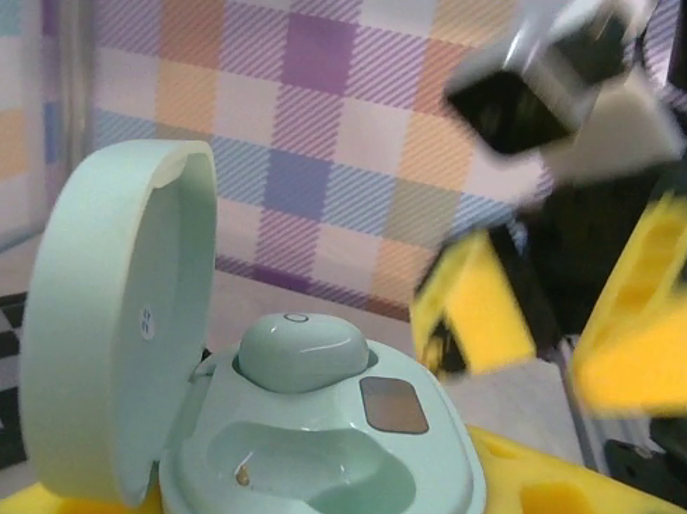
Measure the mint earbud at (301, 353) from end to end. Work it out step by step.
Physical size ~ 2.0 cm
Endpoints: (238, 353), (368, 353)
Apparent size = 368 - 238 = 130 px
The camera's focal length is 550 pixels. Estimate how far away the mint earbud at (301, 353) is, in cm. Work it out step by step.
Depth = focal length * physical size / apparent size = 550 * 2.0 / 130 = 8.5 cm
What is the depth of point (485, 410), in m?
0.574
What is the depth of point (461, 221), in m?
0.734
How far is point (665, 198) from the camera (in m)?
0.163
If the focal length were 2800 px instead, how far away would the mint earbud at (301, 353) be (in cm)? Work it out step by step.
Depth = focal length * physical size / apparent size = 2800 * 2.0 / 130 = 43.1 cm
